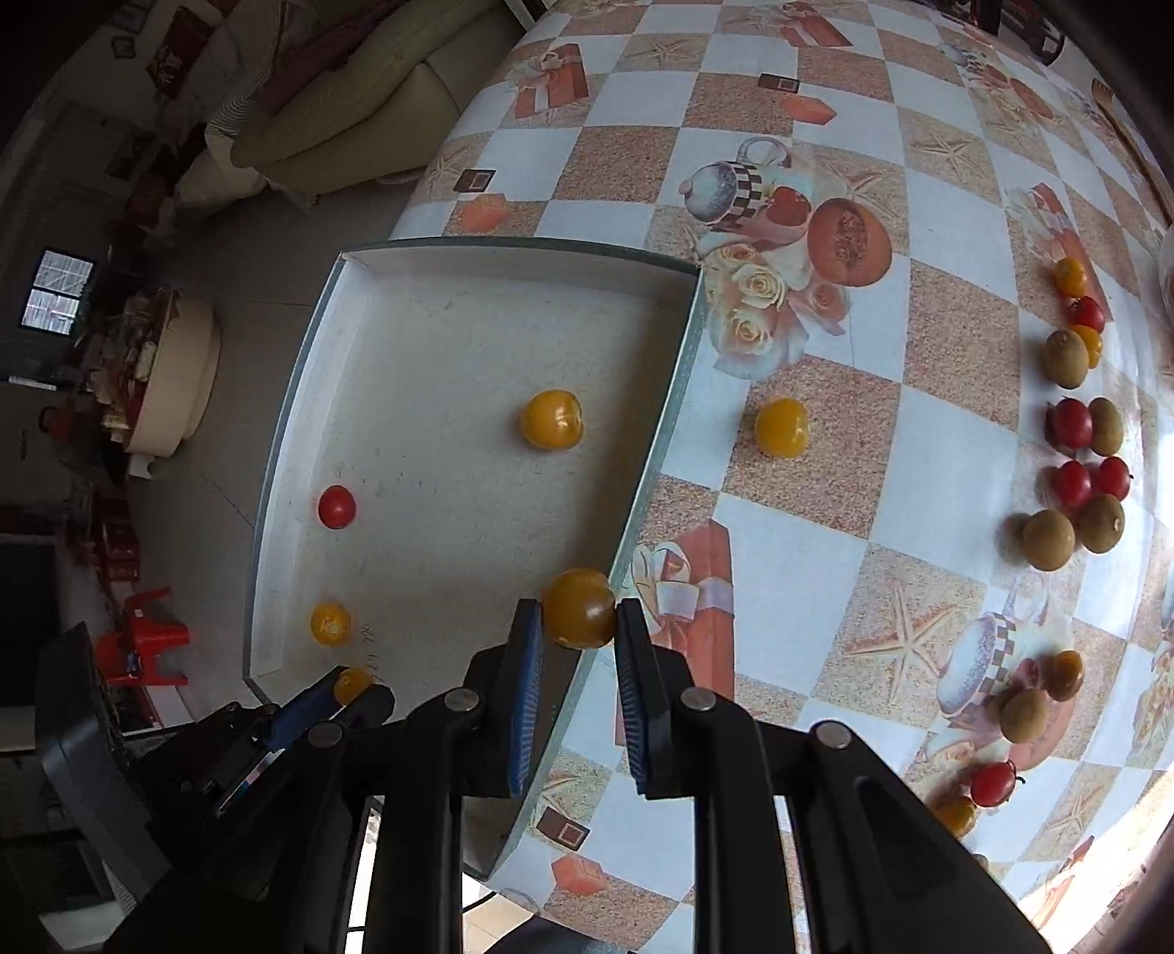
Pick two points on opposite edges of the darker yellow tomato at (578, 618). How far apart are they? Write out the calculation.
Actual size ≈ 2.2 cm
Endpoints: (577, 568), (580, 649)
Size in the image = √((580 - 577)² + (649 - 568)²) = 81 px
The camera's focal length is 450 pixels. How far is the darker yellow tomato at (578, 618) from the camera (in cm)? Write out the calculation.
Depth = focal length · actual size / size in the image = 450 · 2.2 / 81 = 12.2 cm
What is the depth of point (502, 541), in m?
0.199
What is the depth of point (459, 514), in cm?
20.7
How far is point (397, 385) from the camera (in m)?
0.228
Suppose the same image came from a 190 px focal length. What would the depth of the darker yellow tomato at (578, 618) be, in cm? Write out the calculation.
Depth = focal length · actual size / size in the image = 190 · 2.2 / 81 = 5.2 cm
